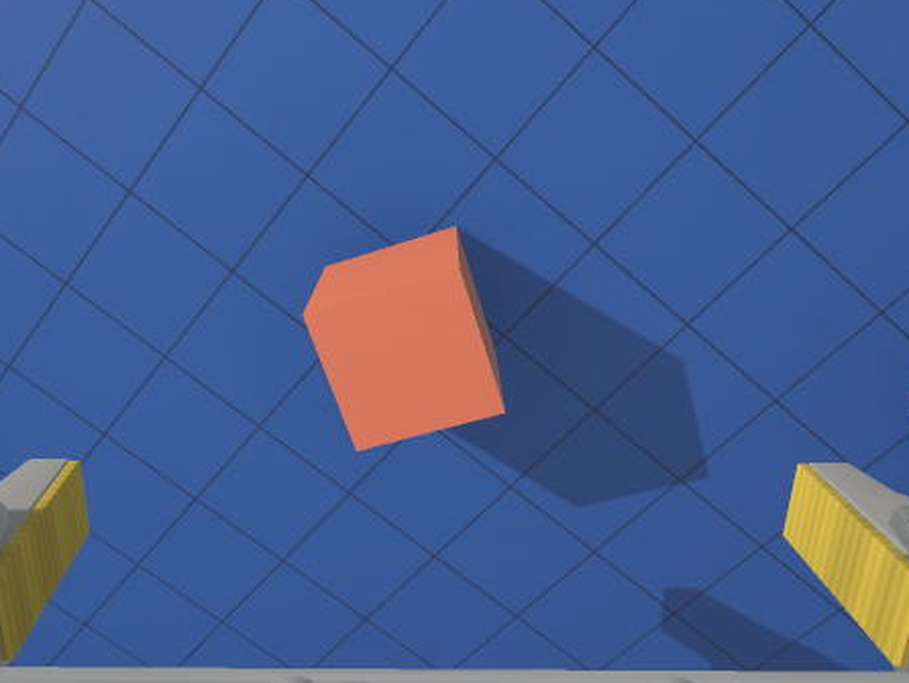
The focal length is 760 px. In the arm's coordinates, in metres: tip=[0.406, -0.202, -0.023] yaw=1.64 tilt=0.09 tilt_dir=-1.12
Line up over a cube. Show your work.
Cube: pixel (404, 341)
Going straight down, the gripper lands at: (437, 392)
Offset right in the picture ≈ -0.006 m
Offset up in the picture ≈ 0.010 m
Picture right, in the arm's axes = (cos(yaw), sin(yaw)) = (cos(1.64), sin(1.64)) = (-0.069, 0.998)
Picture up, in the arm's axes = (-sin(yaw), cos(yaw)) = (-0.998, -0.069)
Move = offset right × picture right + offset up × picture up = -0.006 × (-0.069, 0.998) + 0.010 × (-0.998, -0.069) = (-0.010, -0.007) m
Target = tip + move = (0.406, -0.202) + (-0.010, -0.007) = (0.396, -0.209) m
Distance to move = √((-0.010)² + (-0.007)²) = 0.012 m
Lined up already (within 0.02 m)? 0.012 < 0.02, so yes
